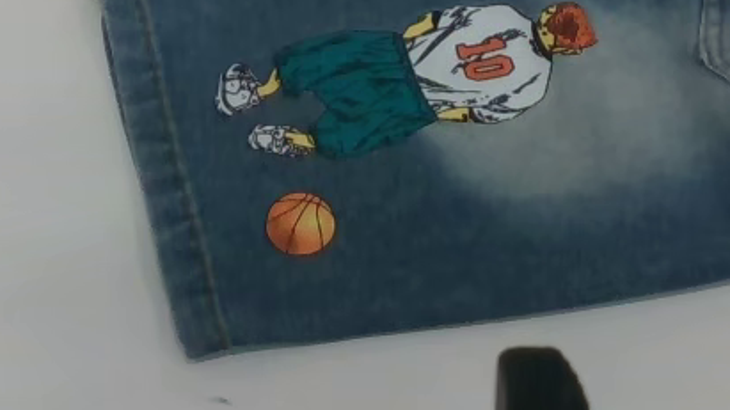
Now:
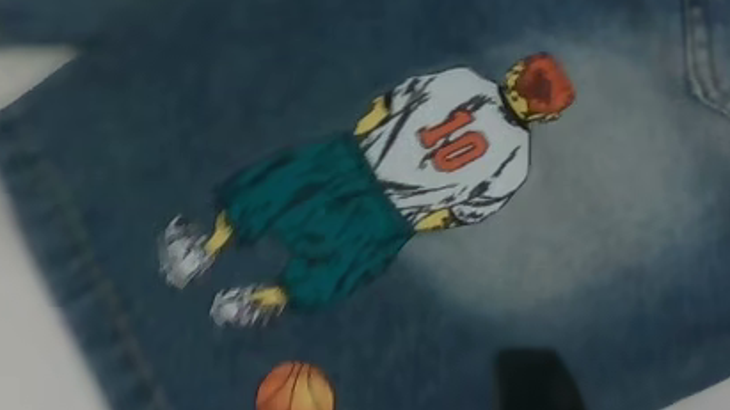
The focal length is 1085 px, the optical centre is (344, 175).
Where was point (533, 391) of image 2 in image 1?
on the gripper
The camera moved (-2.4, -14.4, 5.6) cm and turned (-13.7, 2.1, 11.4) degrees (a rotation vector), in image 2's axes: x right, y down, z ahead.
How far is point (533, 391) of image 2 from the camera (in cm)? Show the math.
In image 1: it moves with the camera, so can't triangulate
Estimated depth ~ 11.6 cm
